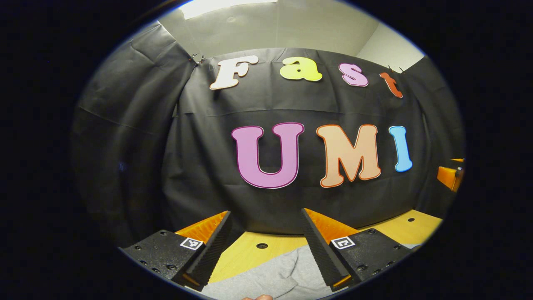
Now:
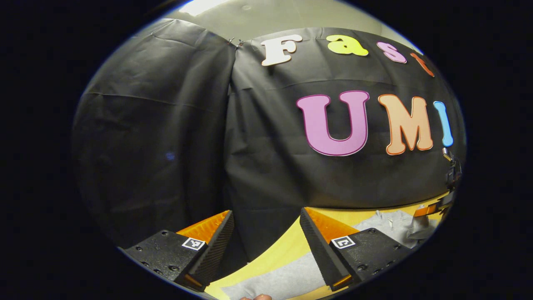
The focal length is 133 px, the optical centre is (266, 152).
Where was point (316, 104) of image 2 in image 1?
[249, 136]
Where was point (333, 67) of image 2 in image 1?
[276, 95]
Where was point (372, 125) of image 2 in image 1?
[306, 158]
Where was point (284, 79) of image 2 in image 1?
[225, 106]
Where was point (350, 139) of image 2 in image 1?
[280, 173]
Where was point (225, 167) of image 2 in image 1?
[163, 190]
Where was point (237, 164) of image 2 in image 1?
[174, 188]
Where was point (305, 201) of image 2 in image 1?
[242, 226]
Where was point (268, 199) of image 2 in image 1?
hidden
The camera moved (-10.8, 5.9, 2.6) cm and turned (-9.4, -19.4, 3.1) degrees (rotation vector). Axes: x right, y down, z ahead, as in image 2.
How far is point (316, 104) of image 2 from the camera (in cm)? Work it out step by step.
In image 1: (249, 136)
Lens distortion: too large to triangulate
Depth ≈ 52.4 cm
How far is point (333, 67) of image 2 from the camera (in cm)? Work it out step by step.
In image 1: (276, 95)
Lens distortion: too large to triangulate
Depth ≈ 47.2 cm
